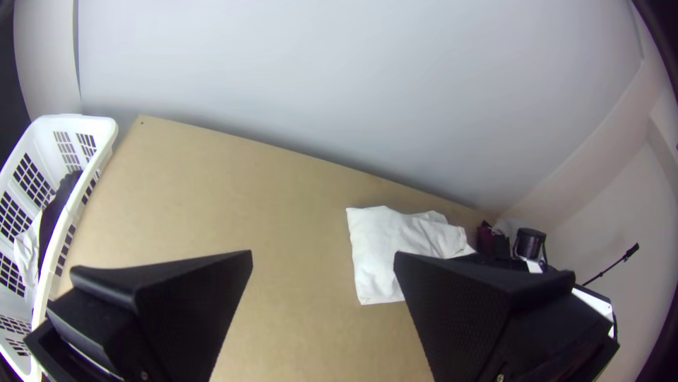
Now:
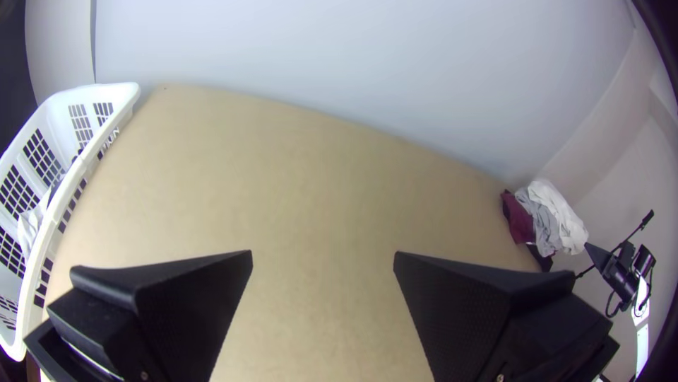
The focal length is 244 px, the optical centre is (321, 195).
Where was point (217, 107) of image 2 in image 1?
[192, 147]
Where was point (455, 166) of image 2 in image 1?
[432, 200]
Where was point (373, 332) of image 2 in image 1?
[324, 372]
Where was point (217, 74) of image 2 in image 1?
[197, 101]
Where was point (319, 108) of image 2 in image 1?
[298, 137]
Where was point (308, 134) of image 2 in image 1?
[280, 176]
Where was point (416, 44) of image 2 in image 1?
[401, 77]
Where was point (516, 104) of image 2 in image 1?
[504, 136]
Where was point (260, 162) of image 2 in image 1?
[231, 212]
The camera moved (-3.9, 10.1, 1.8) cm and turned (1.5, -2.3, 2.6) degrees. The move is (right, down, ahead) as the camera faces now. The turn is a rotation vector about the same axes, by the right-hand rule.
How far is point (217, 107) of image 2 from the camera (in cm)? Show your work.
Match in image 1: (192, 147)
Lens distortion: too large to triangulate
Estimated depth: about 43.6 cm
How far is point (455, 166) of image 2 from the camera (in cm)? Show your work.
Match in image 1: (432, 200)
Lens distortion: too large to triangulate
Estimated depth: about 64.2 cm
